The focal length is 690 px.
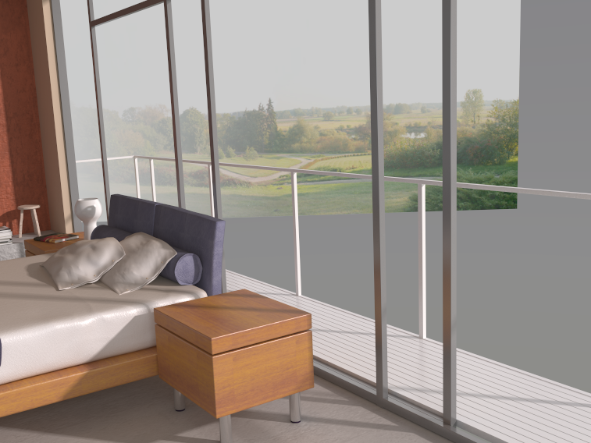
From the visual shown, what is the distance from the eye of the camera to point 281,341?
330 cm

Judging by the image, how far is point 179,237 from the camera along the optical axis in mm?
4305

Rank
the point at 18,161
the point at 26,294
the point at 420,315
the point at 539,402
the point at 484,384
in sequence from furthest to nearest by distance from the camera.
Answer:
1. the point at 18,161
2. the point at 420,315
3. the point at 26,294
4. the point at 484,384
5. the point at 539,402

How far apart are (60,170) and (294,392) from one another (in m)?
4.89

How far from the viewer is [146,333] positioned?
3.67 metres

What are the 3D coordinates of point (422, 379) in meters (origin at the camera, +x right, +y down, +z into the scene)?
(0.69, 0.86, 3.78)

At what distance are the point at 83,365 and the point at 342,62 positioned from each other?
69.0 feet

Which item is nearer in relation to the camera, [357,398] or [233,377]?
[233,377]

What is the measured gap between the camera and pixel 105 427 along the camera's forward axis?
11.4 feet

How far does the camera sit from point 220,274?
13.1ft

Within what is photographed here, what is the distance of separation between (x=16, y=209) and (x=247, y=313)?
518 cm

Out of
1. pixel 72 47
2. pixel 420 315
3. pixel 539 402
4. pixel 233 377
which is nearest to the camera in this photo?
pixel 233 377

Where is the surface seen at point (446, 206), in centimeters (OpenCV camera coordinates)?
(67, -7, 312)

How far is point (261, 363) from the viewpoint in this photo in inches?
128

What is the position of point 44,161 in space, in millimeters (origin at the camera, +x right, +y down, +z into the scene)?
(-2853, -681, 7753)

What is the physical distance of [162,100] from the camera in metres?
24.1

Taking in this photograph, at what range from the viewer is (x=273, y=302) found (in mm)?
3607

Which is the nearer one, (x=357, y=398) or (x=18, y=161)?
(x=357, y=398)

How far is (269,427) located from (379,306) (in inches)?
32.2

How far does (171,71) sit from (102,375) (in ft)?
8.11

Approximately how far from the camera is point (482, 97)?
23.4m

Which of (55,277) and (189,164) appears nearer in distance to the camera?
(55,277)

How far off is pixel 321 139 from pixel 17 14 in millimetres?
16961
